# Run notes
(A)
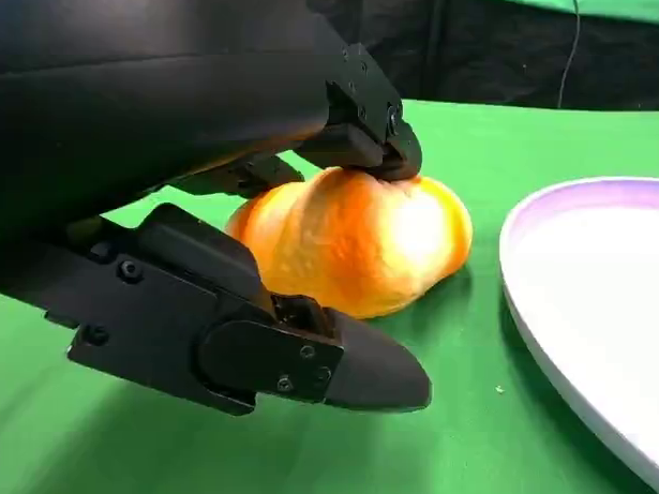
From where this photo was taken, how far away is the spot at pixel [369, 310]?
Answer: About 14.2 cm.
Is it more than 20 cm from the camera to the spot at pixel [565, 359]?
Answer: No.
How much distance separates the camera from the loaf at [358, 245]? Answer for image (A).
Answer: About 13.1 cm.
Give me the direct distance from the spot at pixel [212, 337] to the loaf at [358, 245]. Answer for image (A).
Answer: About 6.2 cm.
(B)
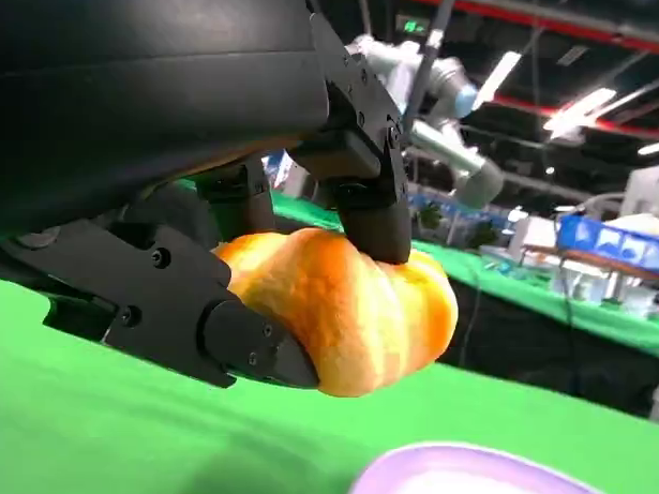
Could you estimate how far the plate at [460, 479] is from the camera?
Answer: About 23.4 cm.
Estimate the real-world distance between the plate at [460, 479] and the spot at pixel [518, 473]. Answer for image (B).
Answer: About 3.8 cm.
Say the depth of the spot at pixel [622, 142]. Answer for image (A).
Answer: About 35.3 cm.
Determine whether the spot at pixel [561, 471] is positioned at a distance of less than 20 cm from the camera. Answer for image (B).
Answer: No.
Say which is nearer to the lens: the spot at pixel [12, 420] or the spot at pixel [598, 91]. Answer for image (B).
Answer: The spot at pixel [12, 420].
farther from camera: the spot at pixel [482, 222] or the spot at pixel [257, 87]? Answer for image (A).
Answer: The spot at pixel [482, 222].
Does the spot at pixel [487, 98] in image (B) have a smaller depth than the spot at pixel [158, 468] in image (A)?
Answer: No.
